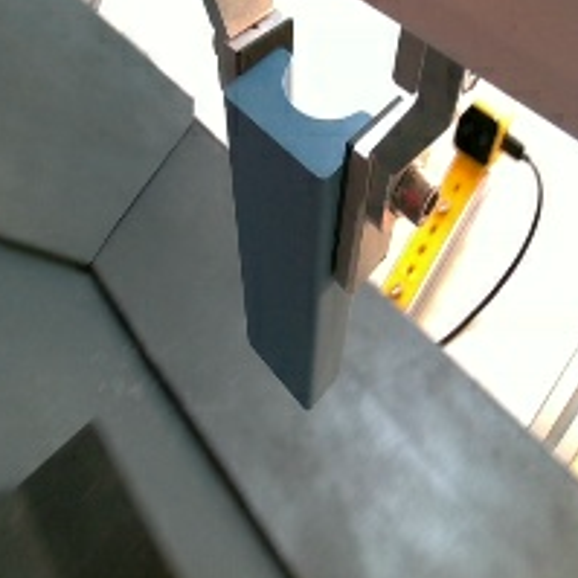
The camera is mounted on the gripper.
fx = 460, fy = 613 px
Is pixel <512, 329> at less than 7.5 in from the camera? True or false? False.
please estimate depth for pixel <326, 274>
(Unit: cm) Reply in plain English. Pixel <326, 274> lies at roughly 13.5 cm from the camera.
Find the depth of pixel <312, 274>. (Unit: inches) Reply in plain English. The z-distance from the camera to pixel <312, 274> is 5.2 in.
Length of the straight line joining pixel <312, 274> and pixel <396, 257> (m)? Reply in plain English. The distance separating pixel <312, 274> and pixel <396, 257> is roughly 0.420 m.
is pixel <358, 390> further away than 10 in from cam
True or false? True.
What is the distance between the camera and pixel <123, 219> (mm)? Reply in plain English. Measured from the camera, pixel <123, 219> is 470 mm away.
